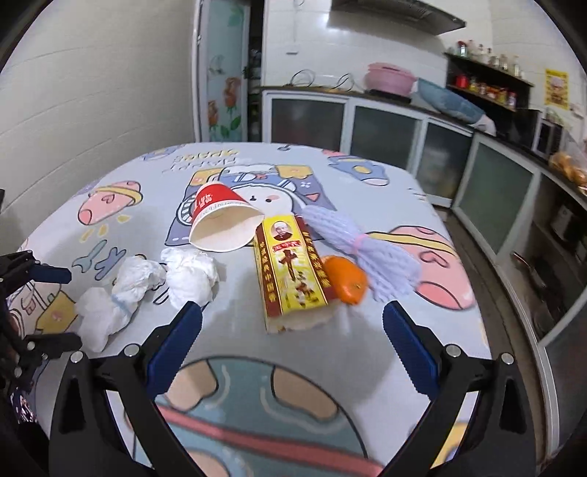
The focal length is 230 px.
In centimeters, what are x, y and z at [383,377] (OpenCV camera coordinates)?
(7.1, 11.0, 14.3)

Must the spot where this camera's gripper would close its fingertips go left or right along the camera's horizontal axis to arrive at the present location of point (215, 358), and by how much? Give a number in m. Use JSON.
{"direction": "left", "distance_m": 0.063}

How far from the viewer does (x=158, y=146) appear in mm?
1382

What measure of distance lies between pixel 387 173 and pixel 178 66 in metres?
1.87

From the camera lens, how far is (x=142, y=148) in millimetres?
1208

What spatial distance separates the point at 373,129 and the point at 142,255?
4.279 feet

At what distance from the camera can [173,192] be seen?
365mm

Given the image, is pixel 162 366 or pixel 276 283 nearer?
pixel 162 366

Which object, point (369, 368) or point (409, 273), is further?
point (409, 273)

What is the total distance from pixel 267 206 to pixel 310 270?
0.18m

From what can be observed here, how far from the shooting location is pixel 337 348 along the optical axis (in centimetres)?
16.7

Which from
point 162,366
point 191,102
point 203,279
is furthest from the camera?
point 191,102

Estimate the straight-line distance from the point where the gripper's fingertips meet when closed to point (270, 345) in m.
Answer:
0.07

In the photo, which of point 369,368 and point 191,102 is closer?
point 369,368

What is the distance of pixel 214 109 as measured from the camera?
1842 mm

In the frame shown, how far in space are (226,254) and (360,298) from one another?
0.501 feet

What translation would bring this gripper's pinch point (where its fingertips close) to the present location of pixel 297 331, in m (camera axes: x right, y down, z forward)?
(0.002, 0.042, 0.050)

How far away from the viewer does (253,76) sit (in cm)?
212.8

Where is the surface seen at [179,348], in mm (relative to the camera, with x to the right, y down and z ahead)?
(-50, 49, 82)

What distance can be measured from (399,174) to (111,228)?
61.6 cm

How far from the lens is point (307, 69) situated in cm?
138.3

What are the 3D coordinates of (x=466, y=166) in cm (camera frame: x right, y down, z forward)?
(115.7, -48.0, 112.0)

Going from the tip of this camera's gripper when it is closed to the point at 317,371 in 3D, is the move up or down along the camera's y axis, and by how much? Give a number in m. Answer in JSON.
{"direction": "down", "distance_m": 0.065}

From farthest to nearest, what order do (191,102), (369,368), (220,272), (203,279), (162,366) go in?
1. (191,102)
2. (220,272)
3. (203,279)
4. (369,368)
5. (162,366)

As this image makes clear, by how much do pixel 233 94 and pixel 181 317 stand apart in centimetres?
247.1

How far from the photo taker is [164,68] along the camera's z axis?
1117 millimetres

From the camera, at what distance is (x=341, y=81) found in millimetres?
1407
